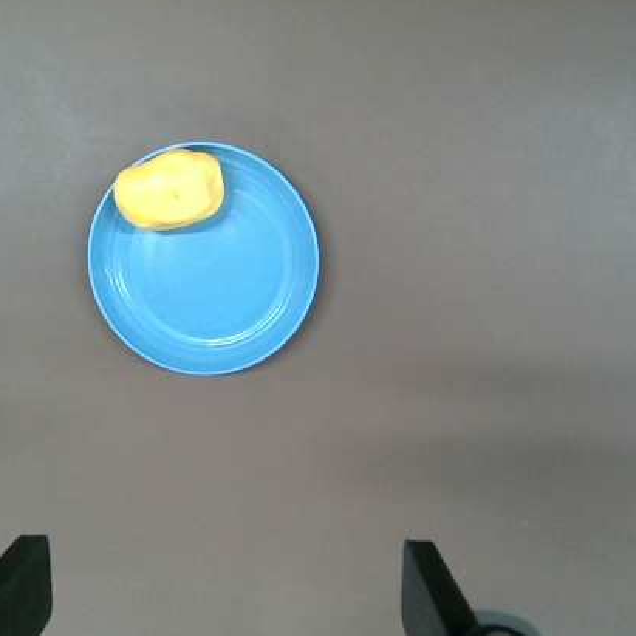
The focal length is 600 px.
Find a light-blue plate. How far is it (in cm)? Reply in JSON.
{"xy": [211, 296], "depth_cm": 53.5}
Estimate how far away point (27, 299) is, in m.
0.549
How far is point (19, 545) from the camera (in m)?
0.140
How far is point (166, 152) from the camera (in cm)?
48.3
